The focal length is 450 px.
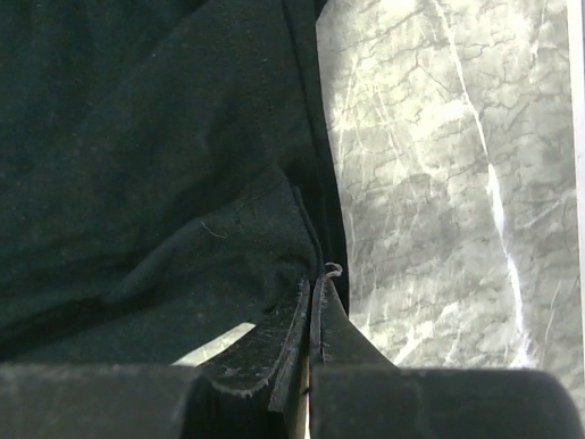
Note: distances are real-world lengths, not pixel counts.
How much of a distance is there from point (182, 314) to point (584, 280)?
7.54 inches

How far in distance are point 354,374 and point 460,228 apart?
18.2 centimetres

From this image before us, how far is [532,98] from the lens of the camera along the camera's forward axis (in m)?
0.190

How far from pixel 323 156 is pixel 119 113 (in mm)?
86

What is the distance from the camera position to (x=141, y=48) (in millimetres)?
189

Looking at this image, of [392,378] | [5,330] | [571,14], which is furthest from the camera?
[5,330]

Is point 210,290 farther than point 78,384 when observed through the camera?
Yes

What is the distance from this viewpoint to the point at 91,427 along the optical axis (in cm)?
3.2

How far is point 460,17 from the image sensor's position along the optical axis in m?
0.186

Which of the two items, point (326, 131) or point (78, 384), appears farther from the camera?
point (326, 131)

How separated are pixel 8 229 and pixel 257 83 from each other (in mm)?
124

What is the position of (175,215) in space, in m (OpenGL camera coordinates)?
(-0.051, 0.002, -0.202)

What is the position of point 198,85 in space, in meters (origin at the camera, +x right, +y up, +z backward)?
(-0.038, 0.055, -0.188)

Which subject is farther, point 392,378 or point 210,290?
point 210,290

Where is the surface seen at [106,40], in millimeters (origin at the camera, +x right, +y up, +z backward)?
(-76, 73, -190)

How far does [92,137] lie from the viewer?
0.194m

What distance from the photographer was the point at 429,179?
19.7 cm

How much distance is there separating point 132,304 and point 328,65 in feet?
0.450

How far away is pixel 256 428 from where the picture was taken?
0.162ft

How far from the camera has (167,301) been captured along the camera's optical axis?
20.7cm

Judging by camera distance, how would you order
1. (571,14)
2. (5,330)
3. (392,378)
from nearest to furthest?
(392,378) < (571,14) < (5,330)

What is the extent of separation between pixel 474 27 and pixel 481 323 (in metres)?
0.134

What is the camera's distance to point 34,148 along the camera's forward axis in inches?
7.88
